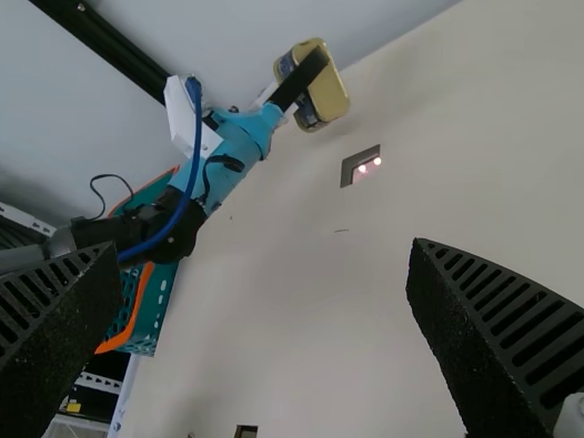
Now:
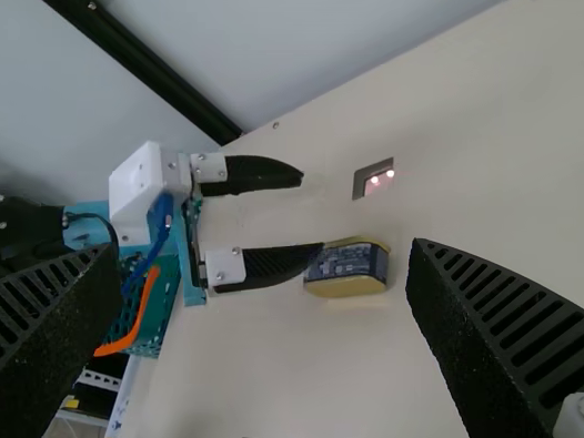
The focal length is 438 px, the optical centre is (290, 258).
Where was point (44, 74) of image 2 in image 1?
[37, 78]
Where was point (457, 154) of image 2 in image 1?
[441, 138]
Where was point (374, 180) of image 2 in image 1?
[362, 168]
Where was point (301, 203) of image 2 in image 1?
[290, 192]
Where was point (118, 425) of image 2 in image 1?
[119, 426]
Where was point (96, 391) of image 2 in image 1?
[97, 395]
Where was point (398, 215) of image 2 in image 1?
[384, 200]
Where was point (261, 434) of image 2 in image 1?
[255, 420]
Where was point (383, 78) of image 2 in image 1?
[369, 69]
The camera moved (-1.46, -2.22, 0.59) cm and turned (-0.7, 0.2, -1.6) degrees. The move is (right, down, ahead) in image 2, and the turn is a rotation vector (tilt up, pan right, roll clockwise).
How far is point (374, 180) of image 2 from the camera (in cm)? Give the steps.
Same point in image 1: (362, 168)
Lens distortion: small
Without the rotation = (362, 168) rotated by (0.7, -0.2, 1.6) degrees = (363, 164)
Shift in y = 164 - 180 = -16 px
Pixels from centre = 164 - 258 = -94 px
Depth = (focal length · move down - pixels from centre · move ahead) / shift = (438 · (-2.22) - (-94) · 0.59) / (-16) = (-972.36 - (-55.46)) / (-16) = -916.9 / (-16) = 57.3 cm
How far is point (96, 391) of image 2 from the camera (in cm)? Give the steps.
Same point in image 1: (97, 395)
Lens distortion: small
Without the rotation = (97, 395) rotated by (0.7, -0.2, 1.6) degrees = (92, 384)
Shift in y = 384 - 391 = -7 px, too small to triangulate
Estimated depth ≈ 149.1 cm
